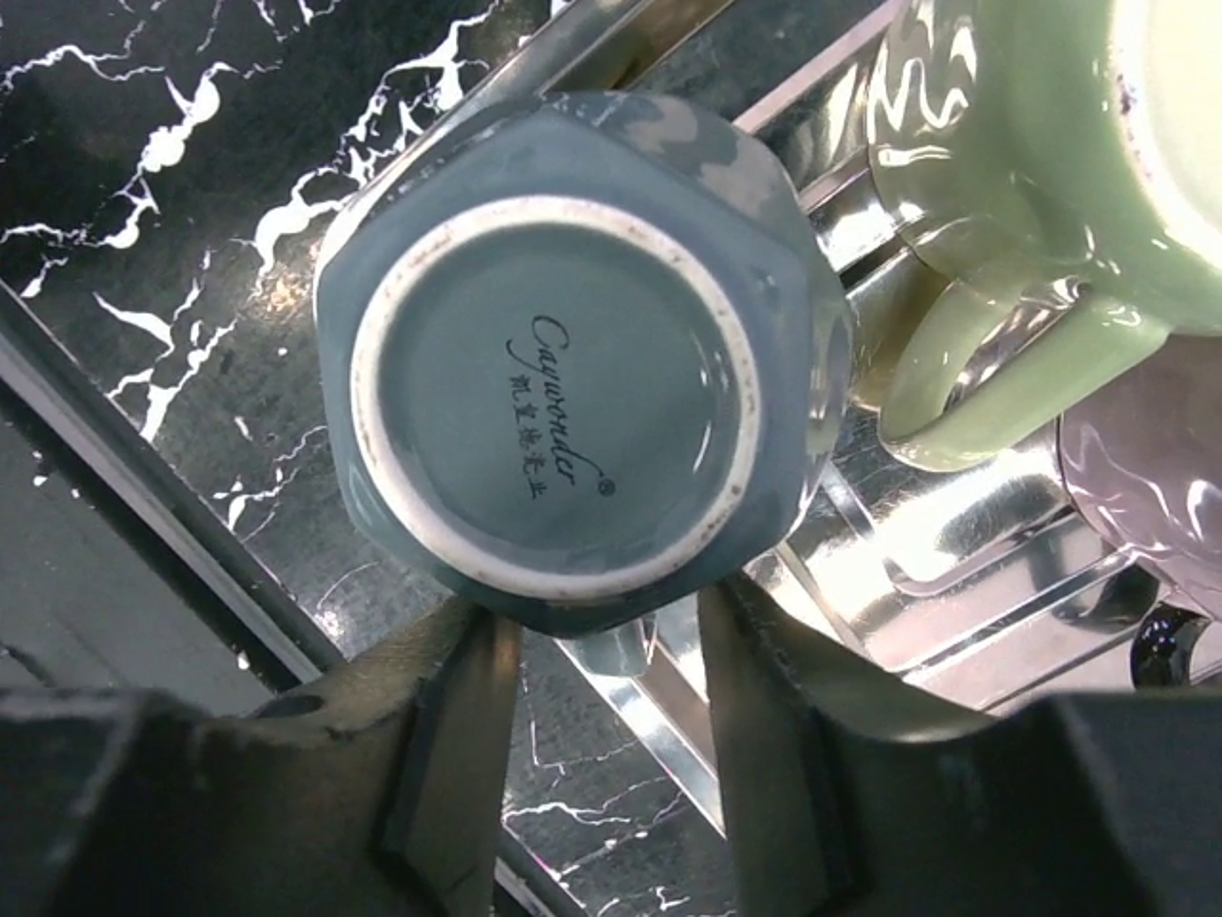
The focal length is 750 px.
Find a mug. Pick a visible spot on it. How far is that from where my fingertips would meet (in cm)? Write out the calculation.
Where the fingertips would meet: pixel (609, 564), depth ≈ 14.9 cm
Mug: pixel (583, 316), depth ≈ 8.2 cm
Ahead = object depth - fingertip depth = 8.2 - 14.9 = -6.7 cm
Right of the fingertips ≈ -0.2 cm
Down from the fingertips ≈ -3.6 cm
Total distance = sqrt(ahead^2 + right^2 + down^2) = sqrt((-6.7)^2 + (-0.2)^2 + (-3.6)^2) = 7.6 cm
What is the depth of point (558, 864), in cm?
25.2
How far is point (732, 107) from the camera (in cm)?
17.3
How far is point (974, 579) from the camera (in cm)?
20.7
